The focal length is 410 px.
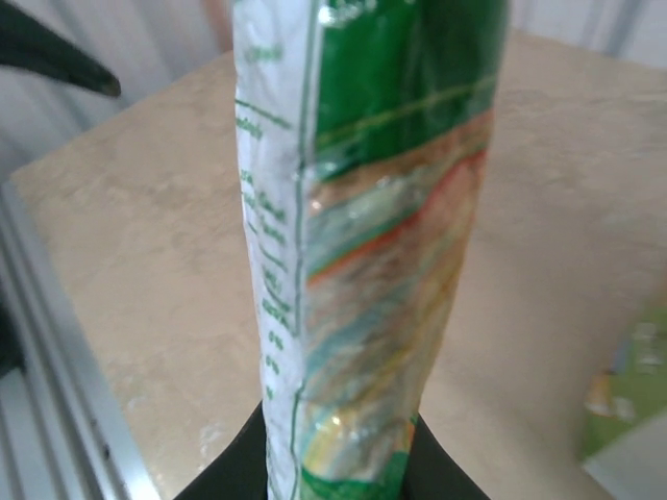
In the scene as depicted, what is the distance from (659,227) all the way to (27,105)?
847mm

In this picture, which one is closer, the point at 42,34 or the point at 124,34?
the point at 42,34

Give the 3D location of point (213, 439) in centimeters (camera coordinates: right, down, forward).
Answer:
(-9.5, 15.4, 32.8)

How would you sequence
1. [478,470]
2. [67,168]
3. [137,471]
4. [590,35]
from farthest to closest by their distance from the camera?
[67,168]
[590,35]
[137,471]
[478,470]

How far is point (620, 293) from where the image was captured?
0.341 metres

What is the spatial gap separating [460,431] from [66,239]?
49.1 cm

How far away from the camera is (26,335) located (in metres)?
0.426

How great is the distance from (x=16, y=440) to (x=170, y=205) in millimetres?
277

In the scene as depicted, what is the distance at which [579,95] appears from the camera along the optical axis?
0.500m

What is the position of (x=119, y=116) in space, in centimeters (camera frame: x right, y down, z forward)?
(-34.4, -21.3, 66.2)

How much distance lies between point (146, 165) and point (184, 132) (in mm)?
75

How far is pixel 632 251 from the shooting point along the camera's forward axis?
0.362 m

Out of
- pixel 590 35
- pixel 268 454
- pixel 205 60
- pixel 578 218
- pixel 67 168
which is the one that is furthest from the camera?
pixel 205 60

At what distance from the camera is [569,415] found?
0.294m

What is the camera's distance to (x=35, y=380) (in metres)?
0.391

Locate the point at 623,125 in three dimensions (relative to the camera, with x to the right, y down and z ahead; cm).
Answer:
(32.8, -13.7, 45.6)

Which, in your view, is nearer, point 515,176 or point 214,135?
point 515,176

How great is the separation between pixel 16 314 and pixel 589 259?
584 mm

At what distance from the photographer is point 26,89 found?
627mm

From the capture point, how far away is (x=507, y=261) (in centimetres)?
37.8

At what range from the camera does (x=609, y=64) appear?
525mm

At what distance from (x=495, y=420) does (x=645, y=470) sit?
92 mm

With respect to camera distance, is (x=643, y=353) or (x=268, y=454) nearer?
(x=268, y=454)
